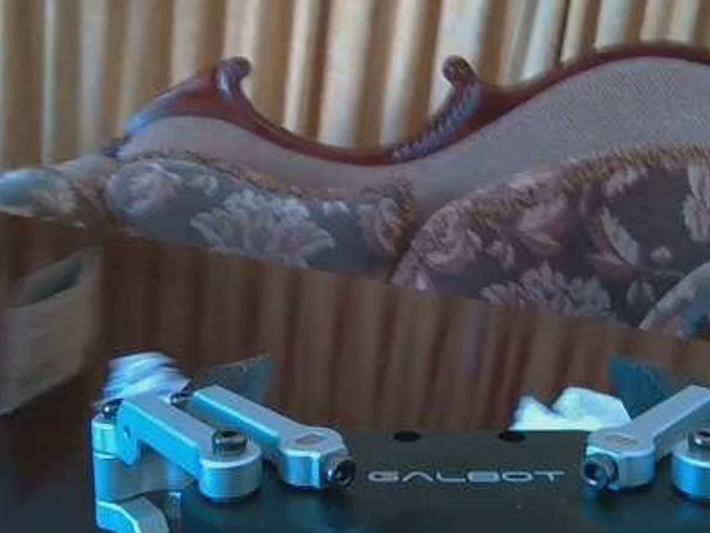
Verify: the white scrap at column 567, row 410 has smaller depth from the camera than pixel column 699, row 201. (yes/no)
yes
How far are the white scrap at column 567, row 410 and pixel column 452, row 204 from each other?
approximately 116 centimetres
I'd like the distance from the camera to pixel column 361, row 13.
approximately 217 centimetres
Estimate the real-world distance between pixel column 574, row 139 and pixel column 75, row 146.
approximately 174 centimetres
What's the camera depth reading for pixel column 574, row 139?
approximately 159 centimetres
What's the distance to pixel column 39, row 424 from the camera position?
approximately 38 centimetres
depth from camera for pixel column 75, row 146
approximately 251 centimetres
